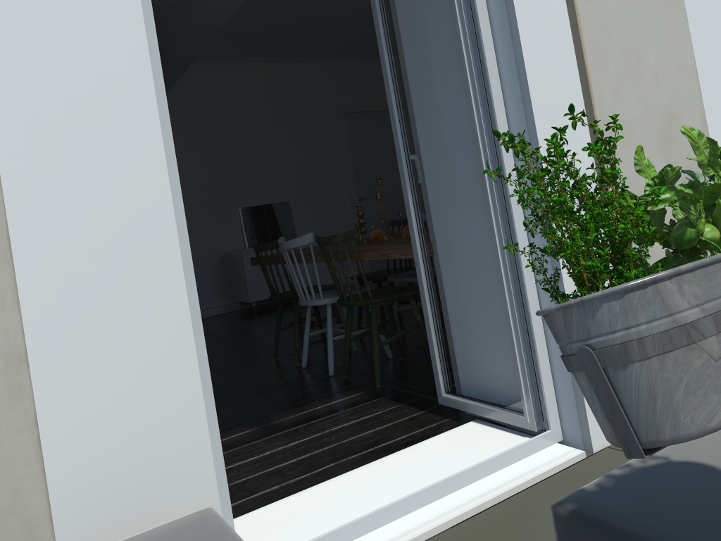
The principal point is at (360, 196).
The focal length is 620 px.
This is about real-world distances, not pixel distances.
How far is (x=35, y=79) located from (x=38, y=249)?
0.36m

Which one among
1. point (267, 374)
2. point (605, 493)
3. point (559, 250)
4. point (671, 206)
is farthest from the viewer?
point (267, 374)

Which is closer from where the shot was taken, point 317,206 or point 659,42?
point 659,42

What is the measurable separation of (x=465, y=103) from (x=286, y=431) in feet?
48.1

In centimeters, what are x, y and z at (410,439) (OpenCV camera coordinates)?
(19, 94, 240)

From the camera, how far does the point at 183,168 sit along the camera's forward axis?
24.5ft

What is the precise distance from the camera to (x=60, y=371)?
128cm

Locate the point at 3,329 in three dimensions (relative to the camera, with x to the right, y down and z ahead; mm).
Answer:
(-666, 247, 1155)

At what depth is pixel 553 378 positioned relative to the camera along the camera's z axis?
213 centimetres

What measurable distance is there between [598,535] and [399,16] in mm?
15857

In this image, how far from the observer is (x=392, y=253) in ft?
9.84

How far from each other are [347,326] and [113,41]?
242cm

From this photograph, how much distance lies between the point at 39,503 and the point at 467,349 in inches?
565

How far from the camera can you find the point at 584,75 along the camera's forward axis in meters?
2.08

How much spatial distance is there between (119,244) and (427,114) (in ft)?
49.3

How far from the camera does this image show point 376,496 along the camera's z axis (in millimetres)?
1923

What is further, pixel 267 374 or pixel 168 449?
pixel 267 374

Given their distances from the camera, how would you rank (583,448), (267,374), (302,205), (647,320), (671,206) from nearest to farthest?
(647,320) < (671,206) < (583,448) < (267,374) < (302,205)

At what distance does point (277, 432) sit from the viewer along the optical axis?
276 centimetres

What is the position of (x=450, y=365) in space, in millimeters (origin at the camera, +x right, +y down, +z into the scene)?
(2078, 3903, 14350)

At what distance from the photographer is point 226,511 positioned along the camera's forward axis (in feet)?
5.01

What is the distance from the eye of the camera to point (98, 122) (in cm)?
137

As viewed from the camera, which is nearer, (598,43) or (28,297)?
(28,297)
